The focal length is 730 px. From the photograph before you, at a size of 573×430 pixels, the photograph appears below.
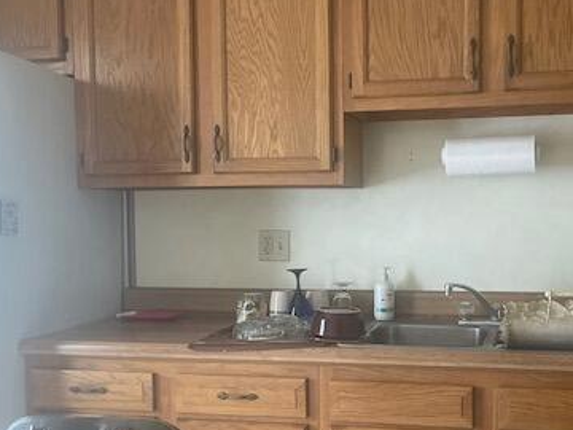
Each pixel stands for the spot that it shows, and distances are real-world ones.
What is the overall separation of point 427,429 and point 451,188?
893mm

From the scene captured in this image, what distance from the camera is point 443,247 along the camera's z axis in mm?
2460

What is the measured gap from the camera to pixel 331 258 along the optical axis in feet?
8.46

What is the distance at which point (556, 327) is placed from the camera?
1.94m

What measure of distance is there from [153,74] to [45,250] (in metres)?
0.66

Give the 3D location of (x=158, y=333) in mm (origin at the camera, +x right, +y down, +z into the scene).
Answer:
(-394, 370, 2300)

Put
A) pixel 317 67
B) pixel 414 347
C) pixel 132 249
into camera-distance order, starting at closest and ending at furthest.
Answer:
pixel 414 347, pixel 317 67, pixel 132 249

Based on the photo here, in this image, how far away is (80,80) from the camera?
2.51 metres

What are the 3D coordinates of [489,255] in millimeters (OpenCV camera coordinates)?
(689, 137, 2409)

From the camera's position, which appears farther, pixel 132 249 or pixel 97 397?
pixel 132 249

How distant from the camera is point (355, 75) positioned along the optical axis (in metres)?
2.24

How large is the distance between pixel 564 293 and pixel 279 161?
103 cm

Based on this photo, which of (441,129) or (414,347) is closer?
(414,347)

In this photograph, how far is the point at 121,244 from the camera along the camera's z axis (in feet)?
9.19

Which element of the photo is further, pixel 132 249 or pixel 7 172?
pixel 132 249

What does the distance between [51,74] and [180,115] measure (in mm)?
417

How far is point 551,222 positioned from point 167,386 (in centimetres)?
133

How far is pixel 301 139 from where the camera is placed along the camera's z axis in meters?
2.30

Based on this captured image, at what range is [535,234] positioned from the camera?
2361mm

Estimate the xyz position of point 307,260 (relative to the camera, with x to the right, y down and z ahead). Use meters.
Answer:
(0.08, 0.16, 2.60)

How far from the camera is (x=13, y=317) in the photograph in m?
2.22

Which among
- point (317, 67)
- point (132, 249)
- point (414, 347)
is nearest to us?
point (414, 347)

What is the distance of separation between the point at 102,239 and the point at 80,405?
2.28 feet
